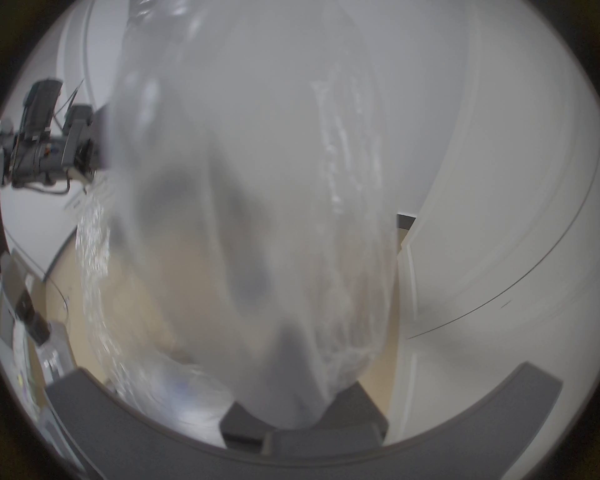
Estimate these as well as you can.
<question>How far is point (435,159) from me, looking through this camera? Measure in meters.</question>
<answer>about 0.501 meters</answer>
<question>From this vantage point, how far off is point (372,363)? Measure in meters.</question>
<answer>about 0.430 meters</answer>
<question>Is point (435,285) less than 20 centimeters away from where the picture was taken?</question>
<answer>no</answer>
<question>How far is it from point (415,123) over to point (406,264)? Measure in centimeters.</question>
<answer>about 54.0 centimeters</answer>
